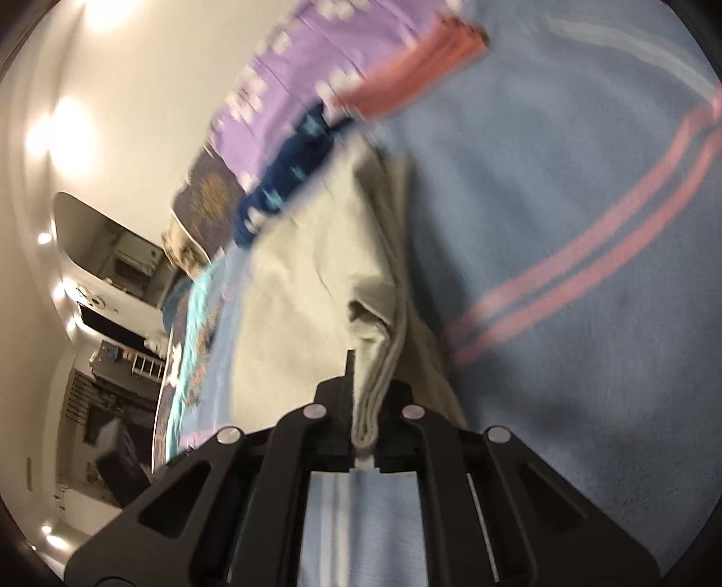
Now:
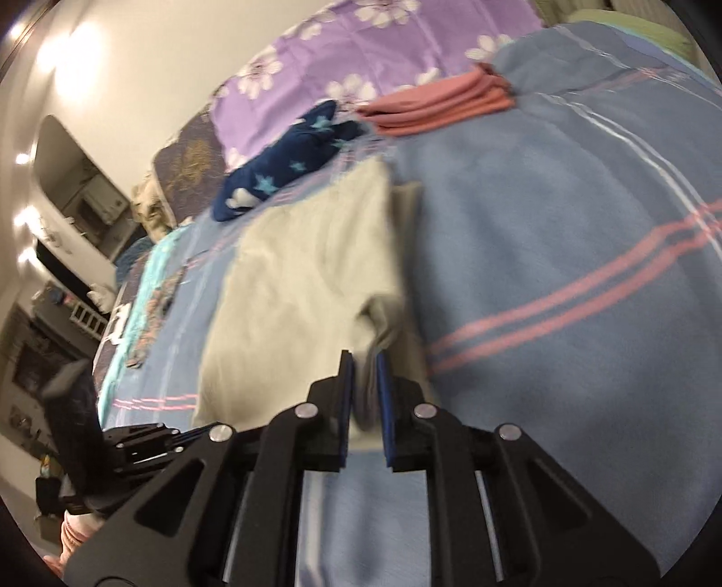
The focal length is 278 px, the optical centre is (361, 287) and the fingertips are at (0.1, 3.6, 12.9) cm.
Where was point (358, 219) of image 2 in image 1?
[347, 210]
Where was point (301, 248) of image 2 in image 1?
[307, 254]
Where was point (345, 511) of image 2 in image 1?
[375, 525]
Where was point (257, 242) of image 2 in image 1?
[269, 258]
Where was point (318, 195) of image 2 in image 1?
[317, 196]
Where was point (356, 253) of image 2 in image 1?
[348, 246]
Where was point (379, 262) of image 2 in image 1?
[367, 251]
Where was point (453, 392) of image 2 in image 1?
[478, 387]
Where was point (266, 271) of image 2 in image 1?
[280, 285]
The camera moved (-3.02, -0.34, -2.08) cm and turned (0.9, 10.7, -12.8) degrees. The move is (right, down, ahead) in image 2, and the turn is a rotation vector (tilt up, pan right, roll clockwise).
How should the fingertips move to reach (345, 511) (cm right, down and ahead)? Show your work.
Match in image 1: (375, 525)
Lens distortion: too large to triangulate
Estimated depth ≈ 11.9 cm
Right of the camera ≈ -0.9 cm
Down from the camera ≈ 12.7 cm
Offset = (right, down, depth) − fingertips = (-0.9, 12.7, 11.9) − (0.1, 3.6, 12.9) = (-1.0, 9.1, -1.0) cm
Is that point where the fingertips would close? no
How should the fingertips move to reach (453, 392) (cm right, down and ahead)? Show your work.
Match in image 1: (478, 387)
Lens distortion: significant, but it mostly cancels in the depth
Without the rotation = (478, 387) rotated by (-0.9, -10.7, 12.8) degrees = (398, 404)
Parallax in x = 398 − 453 = -55 px
Pixels from centre = 398 − 361 = 37 px
Depth = (focal length × move right − pixels from centre × move ahead) ÷ parallax = (278 × (-3.02) − 37 × (-2.08)) ÷ (-55) = (-839.56 − (-76.96)) ÷ (-55) = -762.6 ÷ (-55) = 13.9 cm
Right of the camera ≈ 5.1 cm
Down from the camera ≈ 5.8 cm
Offset = (right, down, depth) − fingertips = (5.1, 5.8, 13.9) − (0.1, 3.6, 12.9) = (5.0, 2.2, 1.0) cm
Is that point where the fingertips would close? no
